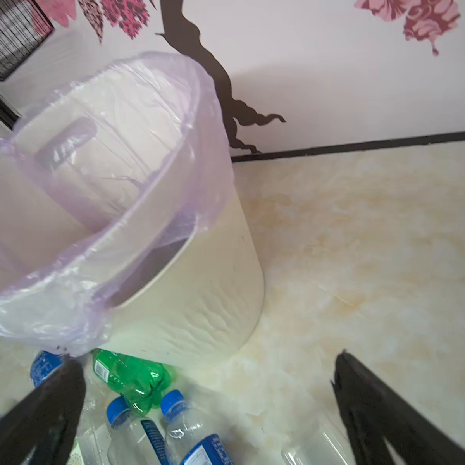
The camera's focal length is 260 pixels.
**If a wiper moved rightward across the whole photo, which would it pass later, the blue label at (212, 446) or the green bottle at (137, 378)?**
the blue label

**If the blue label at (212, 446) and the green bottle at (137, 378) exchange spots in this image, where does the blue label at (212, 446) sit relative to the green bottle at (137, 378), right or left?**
left

